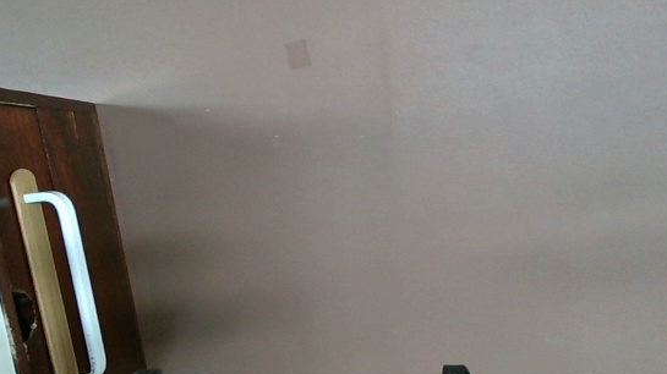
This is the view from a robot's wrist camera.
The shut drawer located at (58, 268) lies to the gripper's left.
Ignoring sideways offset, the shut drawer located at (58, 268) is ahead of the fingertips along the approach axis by 23 cm.
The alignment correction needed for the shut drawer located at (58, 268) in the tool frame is 22 cm to the left and 4 cm down.
